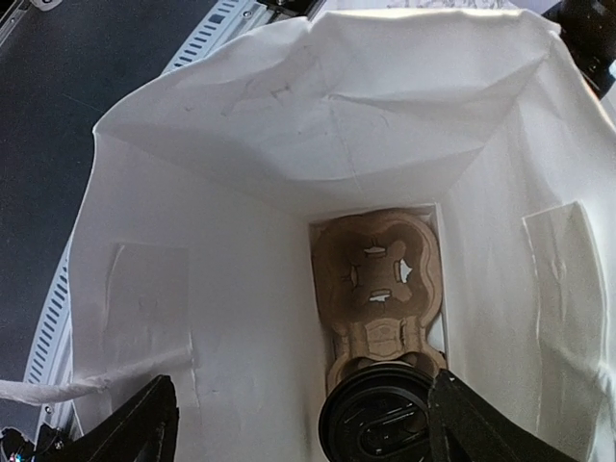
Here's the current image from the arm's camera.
Operator: Determine whether the spot at pixel (x=120, y=141) or the spot at pixel (x=513, y=116) is closer to the camera.
A. the spot at pixel (x=120, y=141)
B. the spot at pixel (x=513, y=116)
Robot: A
Operator: What's the camera's distance to the spot at pixel (x=25, y=93)?
A. 0.17 m
B. 0.66 m
C. 1.30 m
D. 0.33 m
Robot: D
Operator: Estimate the distance from the camera to the spot at pixel (x=50, y=166).
A. 0.54 m
B. 0.32 m
Robot: B
Operator: distance from camera to the spot at pixel (x=192, y=38)?
A. 0.35 m
B. 0.21 m
Robot: A
Operator: What depth does the camera see the spot at pixel (x=241, y=28) at?
A. 0.35 m
B. 0.63 m
C. 0.20 m
D. 0.11 m
Robot: A
